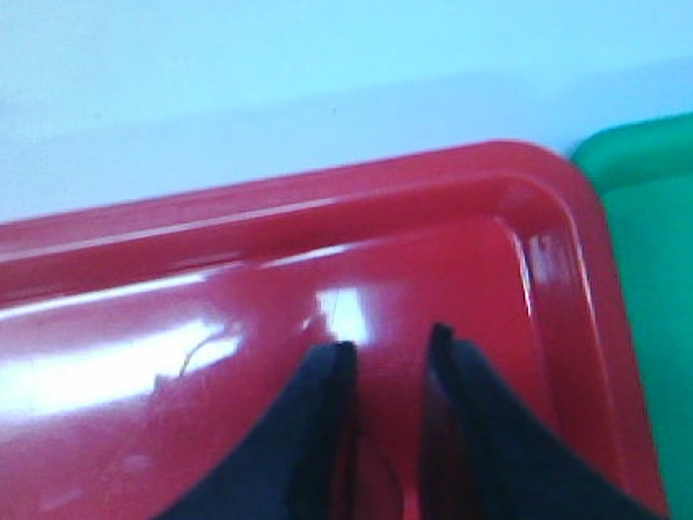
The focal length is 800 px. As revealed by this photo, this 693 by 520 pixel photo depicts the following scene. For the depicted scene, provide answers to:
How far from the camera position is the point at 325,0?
0.301 meters

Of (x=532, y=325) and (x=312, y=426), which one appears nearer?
(x=312, y=426)

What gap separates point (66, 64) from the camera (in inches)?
11.49

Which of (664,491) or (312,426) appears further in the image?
(664,491)

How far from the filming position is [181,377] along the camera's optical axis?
0.292 m

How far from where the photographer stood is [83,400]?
0.289 meters

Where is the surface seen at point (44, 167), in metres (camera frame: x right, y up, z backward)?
(-0.107, 0.033, -0.291)

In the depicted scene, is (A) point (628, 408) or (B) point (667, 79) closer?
(A) point (628, 408)

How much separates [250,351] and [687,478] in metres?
0.171

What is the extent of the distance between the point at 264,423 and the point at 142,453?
0.205m

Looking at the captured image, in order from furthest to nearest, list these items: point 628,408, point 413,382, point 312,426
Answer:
point 413,382 → point 628,408 → point 312,426

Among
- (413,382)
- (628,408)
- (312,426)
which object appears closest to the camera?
(312,426)

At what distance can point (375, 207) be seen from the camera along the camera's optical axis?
0.279 meters

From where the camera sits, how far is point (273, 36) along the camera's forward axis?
0.981 feet

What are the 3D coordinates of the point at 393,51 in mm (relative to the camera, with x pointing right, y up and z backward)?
(18, 80, -303)

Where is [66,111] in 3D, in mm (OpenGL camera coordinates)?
(-100, 54, -292)

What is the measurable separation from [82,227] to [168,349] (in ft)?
0.184

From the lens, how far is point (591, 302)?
0.895 ft

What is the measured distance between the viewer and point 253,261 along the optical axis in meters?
0.293

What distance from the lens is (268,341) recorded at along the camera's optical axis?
295 mm

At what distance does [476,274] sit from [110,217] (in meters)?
0.133

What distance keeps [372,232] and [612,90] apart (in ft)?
0.368

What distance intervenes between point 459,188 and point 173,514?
0.211 meters
